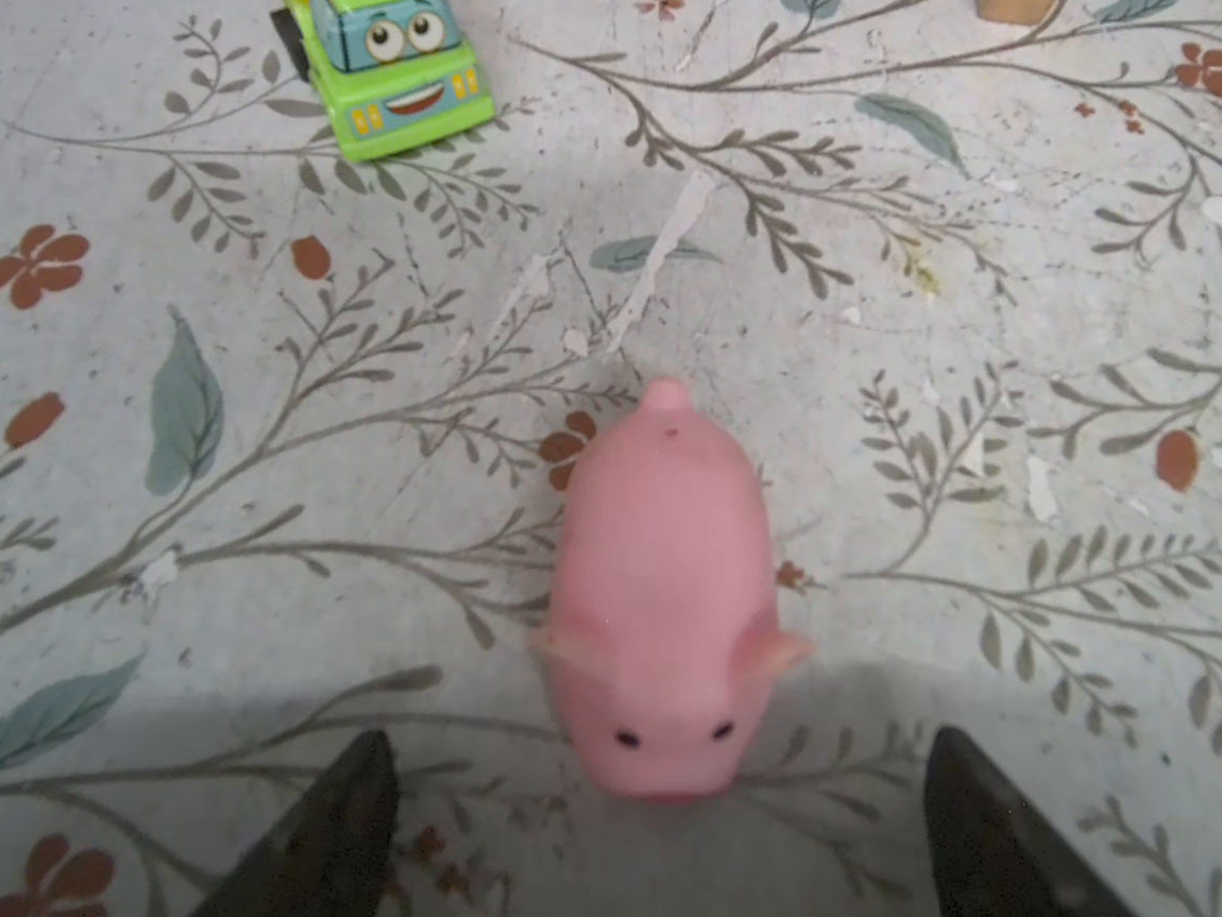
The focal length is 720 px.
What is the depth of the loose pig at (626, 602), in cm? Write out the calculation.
Physical span ≈ 3.1 cm
Endpoints: (541, 628), (775, 559)
Apparent span = √((775 − 541)² + (628 − 559)²) = 244 px
Depth = focal length × physical span ÷ apparent span = 720 × 3.1 ÷ 244 = 9.1 cm
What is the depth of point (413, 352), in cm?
12.6
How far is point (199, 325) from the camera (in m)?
0.126
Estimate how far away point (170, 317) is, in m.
0.126
